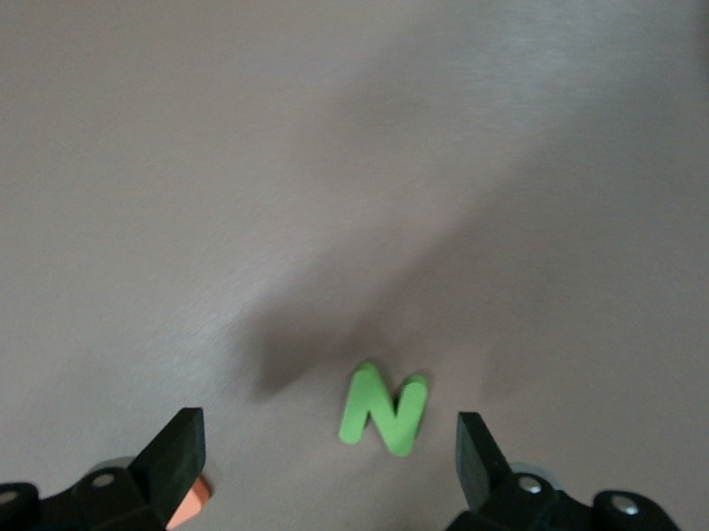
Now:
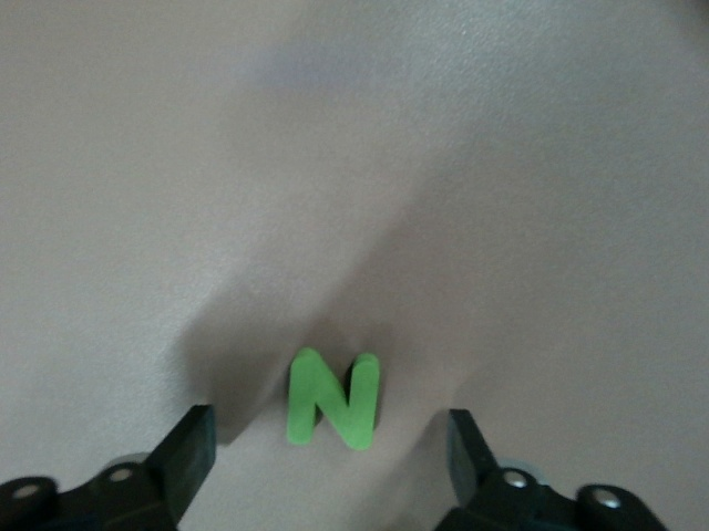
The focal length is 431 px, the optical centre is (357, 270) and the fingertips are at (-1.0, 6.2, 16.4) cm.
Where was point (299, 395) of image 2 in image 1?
[355, 402]
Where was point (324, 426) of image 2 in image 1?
[372, 430]
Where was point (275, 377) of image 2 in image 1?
[333, 382]
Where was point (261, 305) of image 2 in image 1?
[315, 312]
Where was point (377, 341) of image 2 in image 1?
[425, 354]
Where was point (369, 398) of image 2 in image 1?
[416, 408]
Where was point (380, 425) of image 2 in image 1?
[422, 434]
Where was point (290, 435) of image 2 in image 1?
[342, 434]
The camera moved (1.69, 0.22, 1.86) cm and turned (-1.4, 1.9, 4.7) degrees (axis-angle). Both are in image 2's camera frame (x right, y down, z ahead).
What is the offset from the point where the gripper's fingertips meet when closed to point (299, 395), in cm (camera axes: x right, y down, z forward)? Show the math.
Same point in image 1: (355, 402)
Lens distortion: small
Without the rotation = (355, 402) rotated by (1.4, -1.9, -4.7) degrees = (351, 391)
Parallax in x = 351 - 299 = 52 px
Pixels from centre = 351 - 357 = -6 px
Depth = (focal length × move right - pixels from centre × move ahead) / parallax = (431 × 1.69 - (-6) × 1.86) / 52 = (728.39 - (-11.16)) / 52 = 739.55 / 52 = 14.2 cm
Right of the camera = (x - centre x) × depth / focal length = (299 - 357) × 14.2 / 431 = -1.9 cm
Down from the camera = (y - centre y) × depth / focal length = (395 - 270) × 14.2 / 431 = 4.1 cm
Offset = (right, down, depth) - fingertips = (-1.9, 4.1, 14.2) - (-1.0, 6.2, 16.4) = (-0.9, -2.1, -2.2) cm
Would closing now pinch that exact spot? no
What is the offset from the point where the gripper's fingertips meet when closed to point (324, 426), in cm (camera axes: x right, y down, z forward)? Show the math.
Same point in image 1: (372, 430)
Lens distortion: small
Without the rotation = (372, 430) rotated by (1.4, -1.9, -4.7) degrees = (370, 417)
Parallax in x = 370 - 324 = 46 px
Pixels from centre = 370 - 357 = 13 px
Depth = (focal length × move right - pixels from centre × move ahead) / parallax = (431 × 1.69 - 13 × 1.86) / 46 = (728.39 - 24.18) / 46 = 704.21 / 46 = 15.3 cm
Right of the camera = (x - centre x) × depth / focal length = (324 - 357) × 15.3 / 431 = -1.2 cm
Down from the camera = (y - centre y) × depth / focal length = (426 - 270) × 15.3 / 431 = 5.5 cm
Offset = (right, down, depth) - fingertips = (-1.2, 5.5, 15.3) - (-1.0, 6.2, 16.4) = (-0.2, -0.7, -1.1) cm
Would closing now pinch that exact spot? yes
